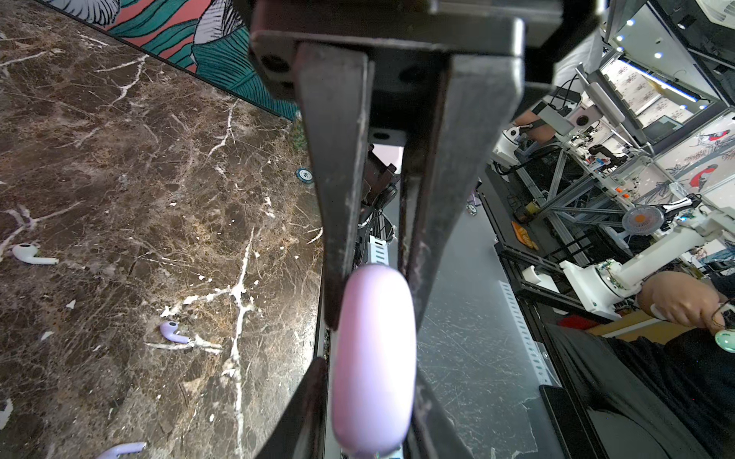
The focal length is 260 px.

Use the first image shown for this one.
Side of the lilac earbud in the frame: left.
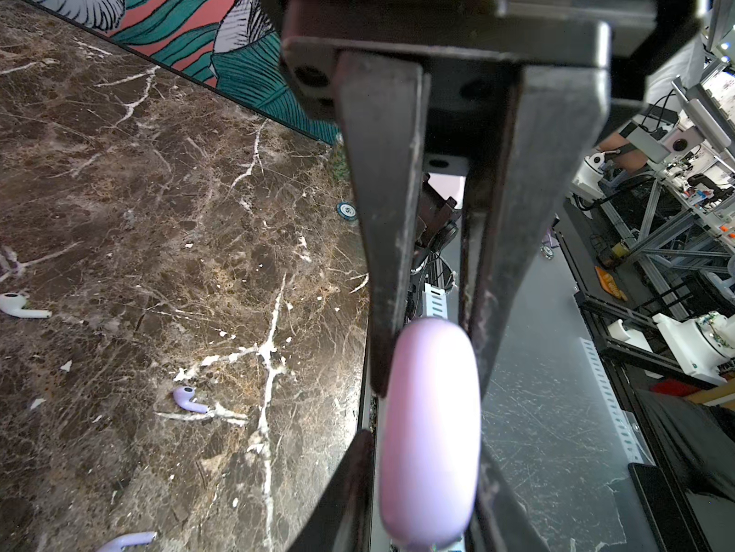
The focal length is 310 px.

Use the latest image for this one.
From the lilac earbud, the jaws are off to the right as seen in the photo.
